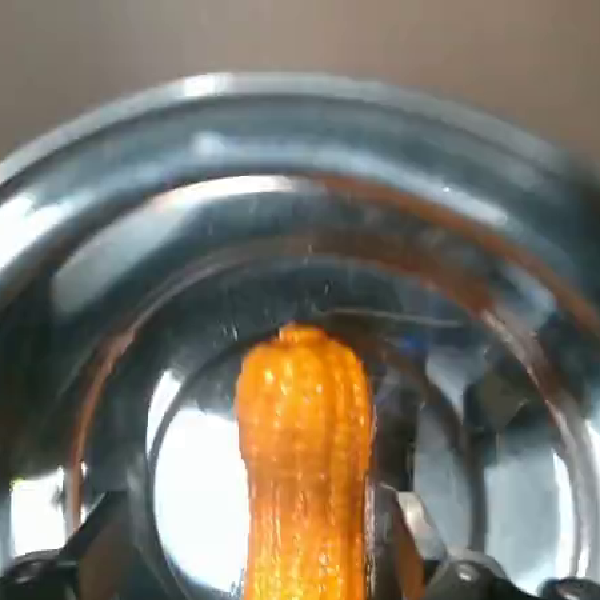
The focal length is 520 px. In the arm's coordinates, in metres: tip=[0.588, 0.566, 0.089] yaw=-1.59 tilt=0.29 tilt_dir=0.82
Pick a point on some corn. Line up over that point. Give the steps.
Corn: pixel (306, 468)
Spot straight below the gripper: (265, 503)
Offset right in the picture ≈ 0.018 m
Offset up in the picture ≈ 0.016 m
Picture right, in the arm's axes = (cos(yaw), sin(yaw)) = (cos(-1.59), sin(-1.59)) = (-0.019, -1.000)
Picture up, in the arm's axes = (-sin(yaw), cos(yaw)) = (1.000, -0.019)
Move = offset right × picture right + offset up × picture up = 0.018 × (-0.019, -1.000) + 0.016 × (1.000, -0.019) = (0.016, -0.018) m
New position = tip + move = (0.588, 0.566) + (0.016, -0.018) = (0.604, 0.548) m
Length of the move = √(0.016² + (-0.018)²) = 0.024 m
Lined up before moving (within 0.02 m)? 0.024 ≥ 0.02, so no
